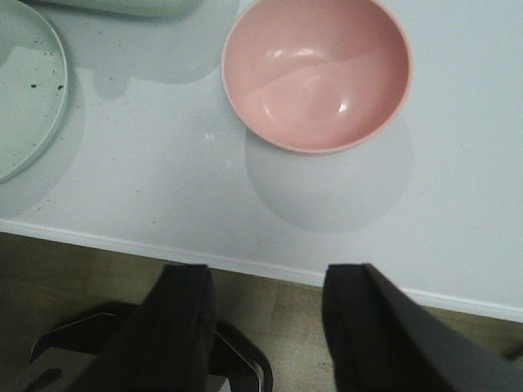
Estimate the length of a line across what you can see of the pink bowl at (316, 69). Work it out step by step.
Physical size ~ 13.3 cm
Opposite edges: (222, 76), (409, 76)
Size in pixels = 409 - 222 = 187 px
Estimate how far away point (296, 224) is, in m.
0.321
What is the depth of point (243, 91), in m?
0.321
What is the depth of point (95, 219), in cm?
32.7
